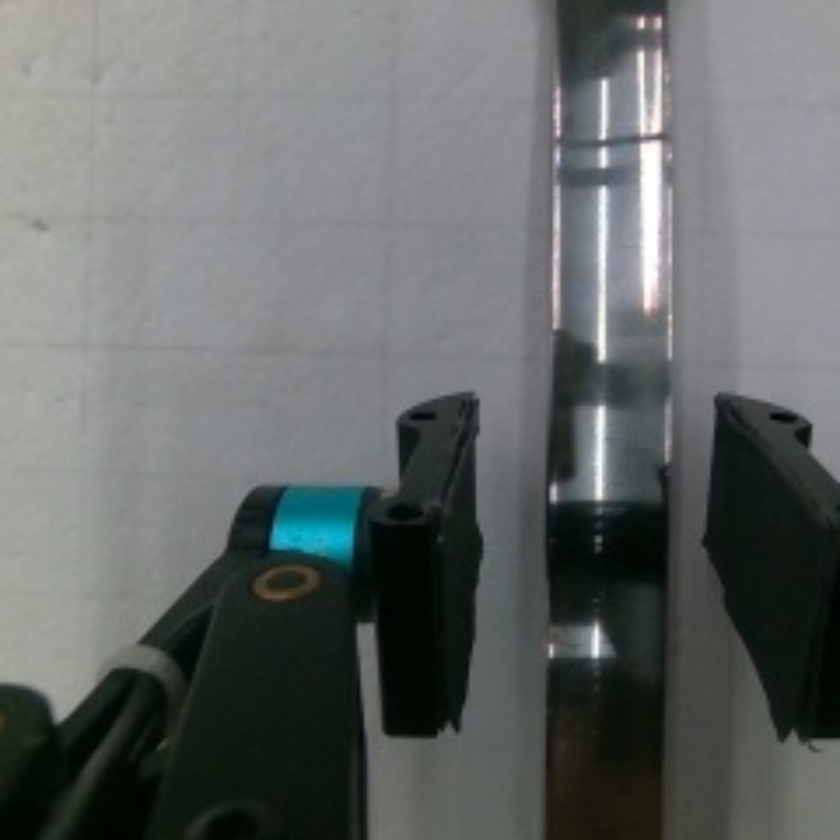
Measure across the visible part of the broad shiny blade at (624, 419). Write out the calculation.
Actual span ≈ 1.4 cm
Edges: (551, 419), (670, 420)
Span in pixels = √((670 − 551)² + (420 − 419)²) = 119 px
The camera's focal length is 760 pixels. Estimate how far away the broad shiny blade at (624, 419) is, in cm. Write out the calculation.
Distance = focal length × actual span ÷ span in pixels = 760 × 1.4 ÷ 119 = 8.9 cm
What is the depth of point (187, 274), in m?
0.12
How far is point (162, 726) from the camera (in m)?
0.06
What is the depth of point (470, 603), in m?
0.08
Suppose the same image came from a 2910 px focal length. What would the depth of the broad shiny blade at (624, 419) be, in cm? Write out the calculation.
Distance = focal length × actual span ÷ span in pixels = 2910 × 1.4 ÷ 119 = 34.2 cm
